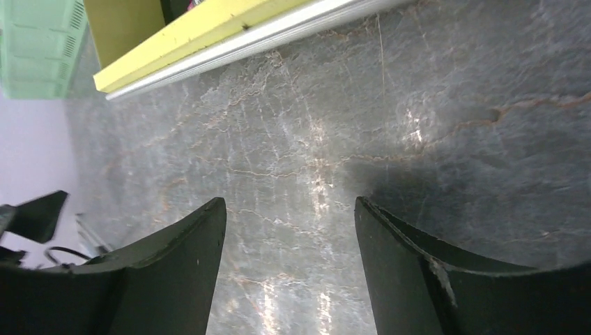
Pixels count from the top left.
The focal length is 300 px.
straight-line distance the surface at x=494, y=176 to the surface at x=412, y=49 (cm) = 5.9
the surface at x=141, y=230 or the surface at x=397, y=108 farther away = surface at x=141, y=230
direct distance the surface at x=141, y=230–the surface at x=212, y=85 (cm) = 27.4
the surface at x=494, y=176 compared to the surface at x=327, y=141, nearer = surface at x=494, y=176
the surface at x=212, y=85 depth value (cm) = 23.0
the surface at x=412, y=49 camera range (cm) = 12.3
